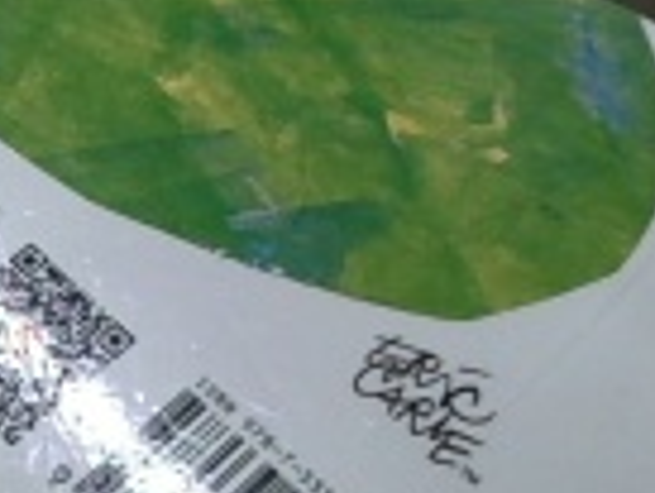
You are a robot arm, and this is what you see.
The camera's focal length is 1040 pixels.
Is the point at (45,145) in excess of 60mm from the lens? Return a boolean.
true
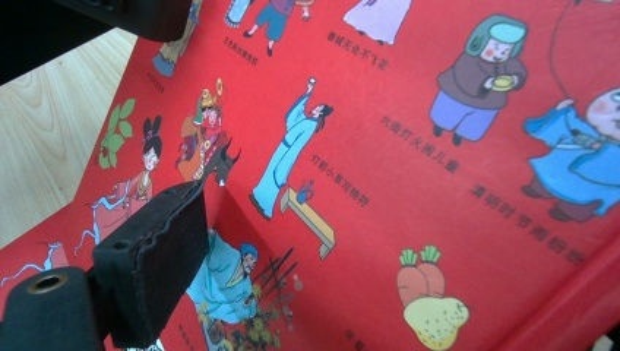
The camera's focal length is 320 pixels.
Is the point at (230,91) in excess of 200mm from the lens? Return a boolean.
false
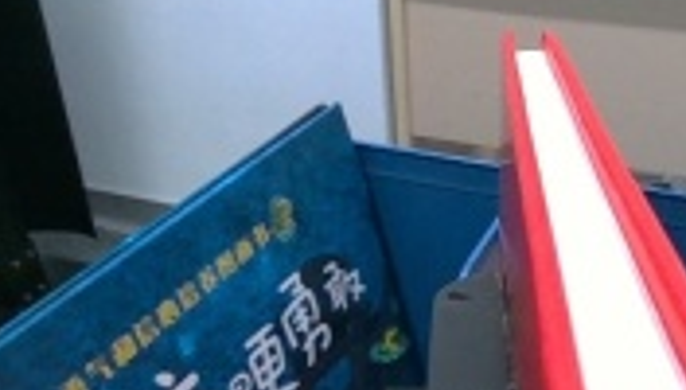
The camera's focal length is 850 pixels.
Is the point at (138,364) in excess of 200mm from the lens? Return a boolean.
true
